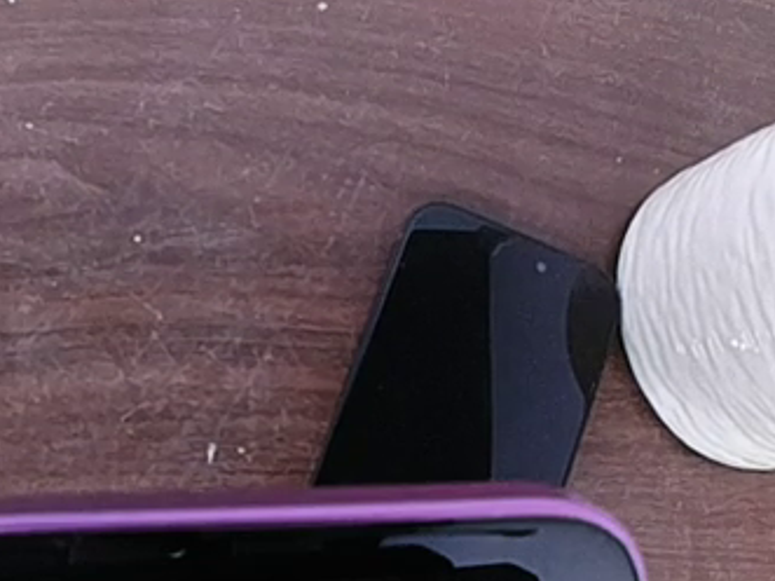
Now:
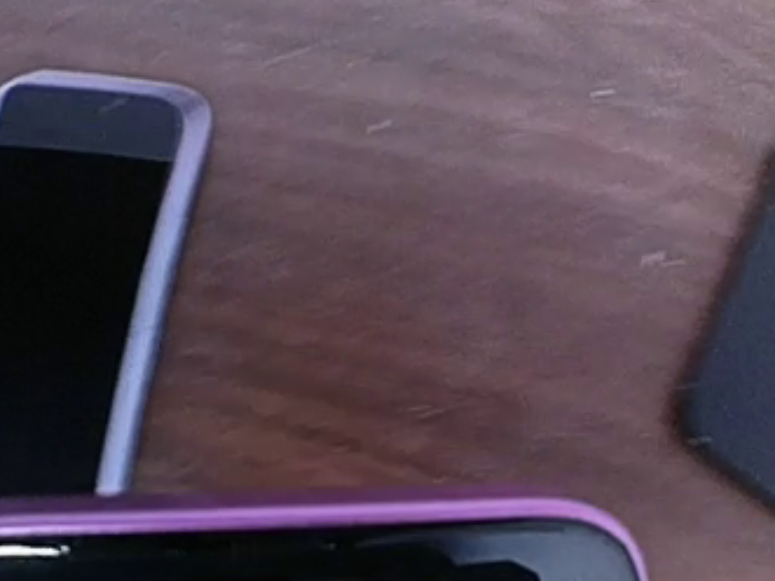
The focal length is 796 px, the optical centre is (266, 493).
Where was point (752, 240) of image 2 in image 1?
[351, 391]
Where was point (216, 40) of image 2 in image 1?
out of view
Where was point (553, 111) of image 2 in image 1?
[76, 287]
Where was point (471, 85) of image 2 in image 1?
out of view
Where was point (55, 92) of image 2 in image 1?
out of view
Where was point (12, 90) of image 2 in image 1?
out of view
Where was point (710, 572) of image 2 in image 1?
out of view
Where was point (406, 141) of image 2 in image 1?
out of view
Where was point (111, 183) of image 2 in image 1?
out of view
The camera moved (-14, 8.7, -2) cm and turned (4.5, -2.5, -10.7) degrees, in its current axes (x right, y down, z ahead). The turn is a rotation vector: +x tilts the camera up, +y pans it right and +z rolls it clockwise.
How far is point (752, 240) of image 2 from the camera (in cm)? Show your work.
In image 1: (351, 391)
Lens distortion: too large to triangulate
Depth ≈ 24.2 cm
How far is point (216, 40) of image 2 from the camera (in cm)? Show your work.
In image 1: out of view, so can't triangulate
Depth ≈ 25.6 cm
